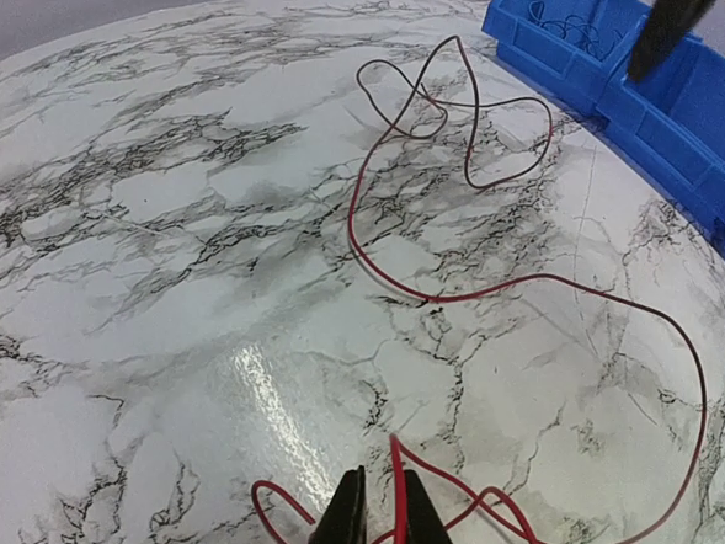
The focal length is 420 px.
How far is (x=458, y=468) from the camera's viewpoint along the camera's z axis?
0.14 m

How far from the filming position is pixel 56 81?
272 mm

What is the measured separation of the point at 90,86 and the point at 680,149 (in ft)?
1.56

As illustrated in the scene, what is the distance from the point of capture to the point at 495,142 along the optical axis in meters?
0.28

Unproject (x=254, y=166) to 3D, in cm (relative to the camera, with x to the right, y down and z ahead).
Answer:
(-6.2, -5.9, 22.6)

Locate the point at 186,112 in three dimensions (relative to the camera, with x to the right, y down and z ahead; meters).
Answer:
(-0.121, -0.109, 0.254)

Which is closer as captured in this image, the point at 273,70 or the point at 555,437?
the point at 555,437

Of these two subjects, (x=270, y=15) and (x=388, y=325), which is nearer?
(x=388, y=325)

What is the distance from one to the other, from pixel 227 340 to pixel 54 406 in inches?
3.14

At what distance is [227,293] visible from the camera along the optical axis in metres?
0.17

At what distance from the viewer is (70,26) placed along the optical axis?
35.0 centimetres

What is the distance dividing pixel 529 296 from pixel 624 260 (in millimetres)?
87

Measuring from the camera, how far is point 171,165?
0.720ft

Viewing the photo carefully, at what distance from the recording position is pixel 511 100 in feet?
1.07

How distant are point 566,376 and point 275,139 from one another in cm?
20.8

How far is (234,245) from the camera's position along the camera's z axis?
190 mm

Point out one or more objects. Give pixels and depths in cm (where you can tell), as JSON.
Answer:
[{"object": "blue bins", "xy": [665, 105]}, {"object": "red cable", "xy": [468, 296]}, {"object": "marble table", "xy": [161, 214], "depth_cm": 19.6}]

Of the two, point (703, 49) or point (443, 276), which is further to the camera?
point (703, 49)
